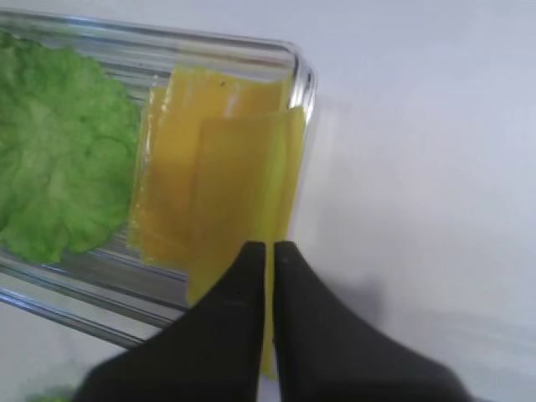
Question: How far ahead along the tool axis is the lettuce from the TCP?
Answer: 118 millimetres

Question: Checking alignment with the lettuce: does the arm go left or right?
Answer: Left

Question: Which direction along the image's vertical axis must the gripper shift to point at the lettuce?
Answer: Up

